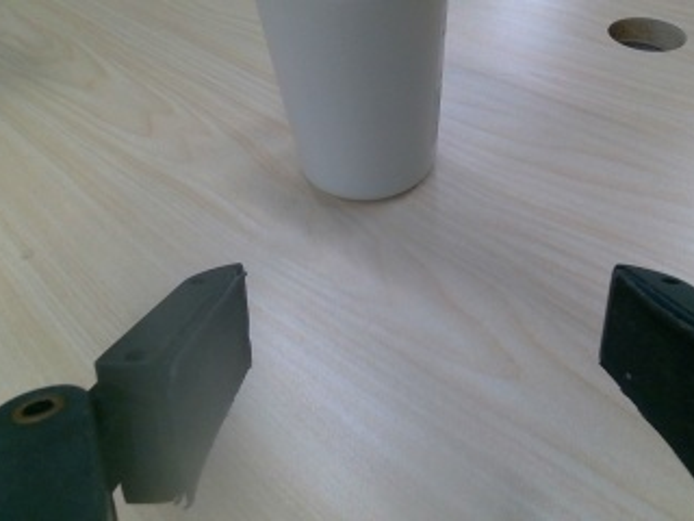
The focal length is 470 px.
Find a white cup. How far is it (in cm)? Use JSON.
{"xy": [356, 48], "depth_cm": 16.2}
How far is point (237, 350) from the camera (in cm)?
9.2
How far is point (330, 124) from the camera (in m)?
0.192
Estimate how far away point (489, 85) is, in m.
0.289
